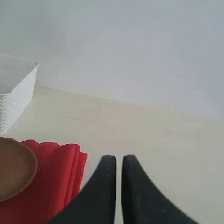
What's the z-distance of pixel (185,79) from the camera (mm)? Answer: 666 mm
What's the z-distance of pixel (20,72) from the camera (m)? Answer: 0.617 m
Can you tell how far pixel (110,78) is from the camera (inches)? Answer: 26.6 in
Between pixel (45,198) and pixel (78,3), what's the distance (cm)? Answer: 44.8 cm
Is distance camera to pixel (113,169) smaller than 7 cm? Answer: no
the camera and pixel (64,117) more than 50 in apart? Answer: no
